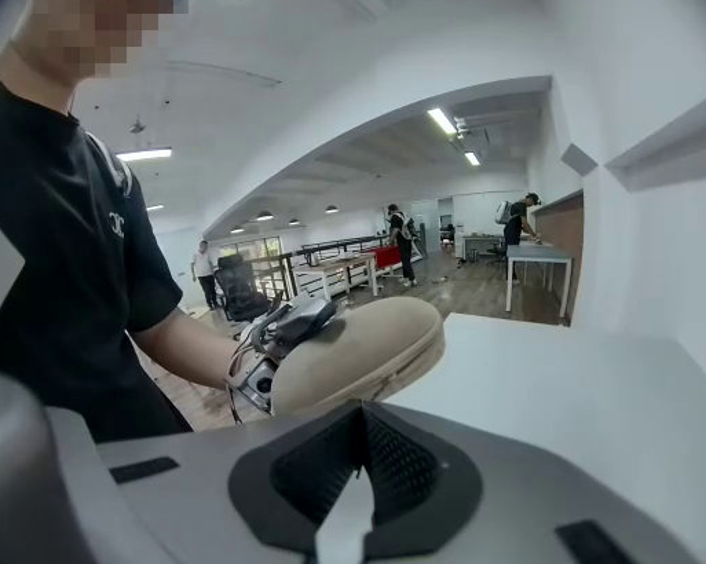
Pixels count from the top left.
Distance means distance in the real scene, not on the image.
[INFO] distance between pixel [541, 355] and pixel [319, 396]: 66.8 cm
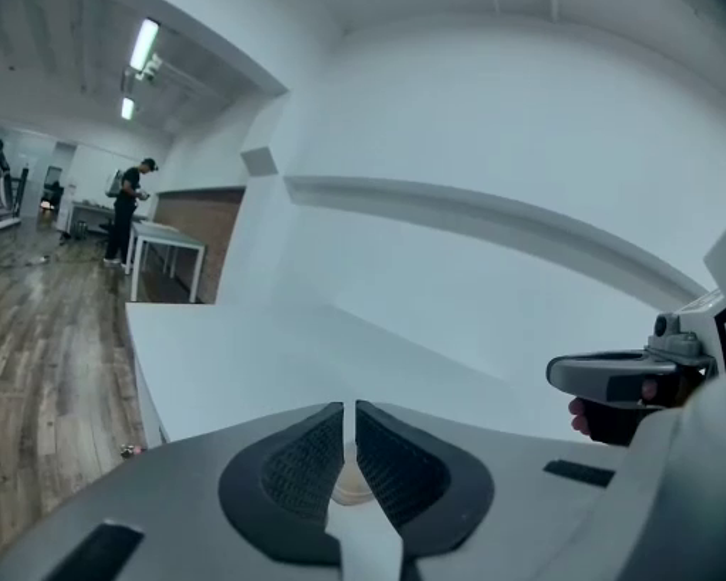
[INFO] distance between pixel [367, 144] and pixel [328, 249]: 64.1 cm
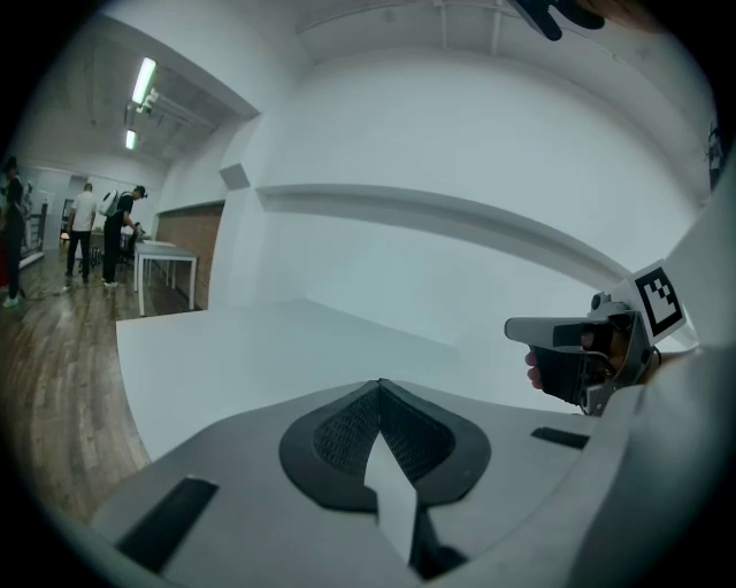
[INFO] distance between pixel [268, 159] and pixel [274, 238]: 64.9 cm
